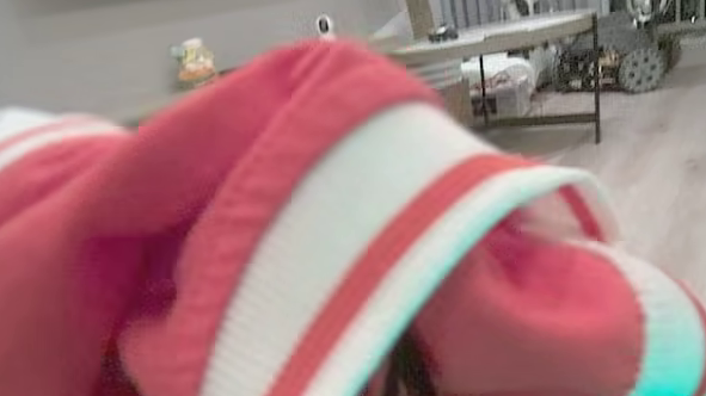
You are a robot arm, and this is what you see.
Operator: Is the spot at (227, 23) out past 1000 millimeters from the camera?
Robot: Yes.
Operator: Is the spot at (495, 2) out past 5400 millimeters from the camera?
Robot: No.
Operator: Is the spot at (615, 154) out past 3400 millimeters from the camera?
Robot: No.
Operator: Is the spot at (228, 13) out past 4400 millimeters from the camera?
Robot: No.
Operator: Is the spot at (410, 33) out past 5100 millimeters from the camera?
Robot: No.
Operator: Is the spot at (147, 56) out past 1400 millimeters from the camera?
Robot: Yes.
